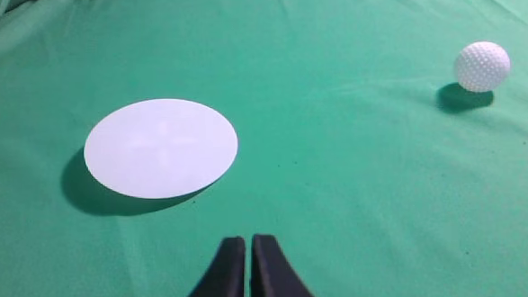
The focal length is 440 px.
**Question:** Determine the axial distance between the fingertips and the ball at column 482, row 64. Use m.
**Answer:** 0.237m.

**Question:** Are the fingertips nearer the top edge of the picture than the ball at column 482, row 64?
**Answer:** No.

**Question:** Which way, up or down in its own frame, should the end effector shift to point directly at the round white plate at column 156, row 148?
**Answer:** Down.

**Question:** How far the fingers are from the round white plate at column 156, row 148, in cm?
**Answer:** 23.8cm.

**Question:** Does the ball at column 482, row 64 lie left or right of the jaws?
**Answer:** Right.

